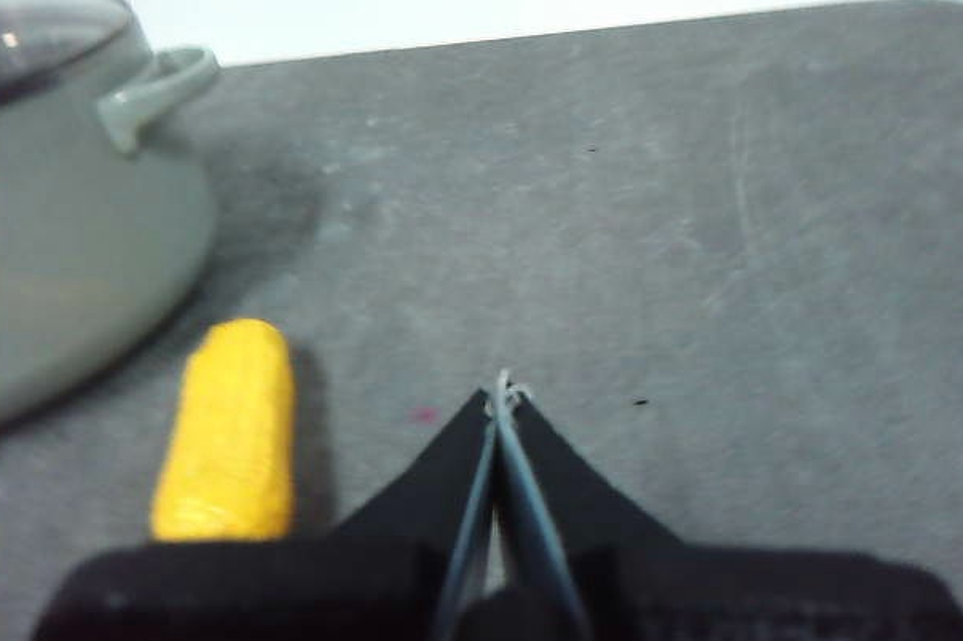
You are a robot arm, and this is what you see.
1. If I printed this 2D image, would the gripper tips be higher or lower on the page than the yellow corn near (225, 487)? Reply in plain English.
The gripper tips are higher in the 2D image.
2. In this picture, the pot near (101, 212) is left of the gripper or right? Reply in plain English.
Easy: left.
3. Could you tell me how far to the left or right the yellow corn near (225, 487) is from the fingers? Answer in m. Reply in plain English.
0.089 m to the left.
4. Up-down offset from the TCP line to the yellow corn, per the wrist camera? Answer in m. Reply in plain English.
Move 0.077 m down.
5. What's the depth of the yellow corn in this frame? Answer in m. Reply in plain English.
It's 0.230 m away.
